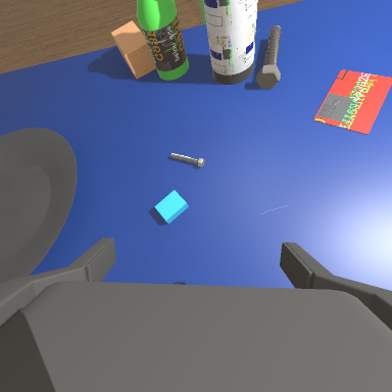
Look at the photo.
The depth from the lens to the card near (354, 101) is 24 centimetres.
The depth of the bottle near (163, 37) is 27 centimetres.
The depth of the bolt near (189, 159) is 24 centimetres.
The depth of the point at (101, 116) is 32 centimetres.
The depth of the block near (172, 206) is 22 centimetres.
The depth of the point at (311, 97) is 25 centimetres.
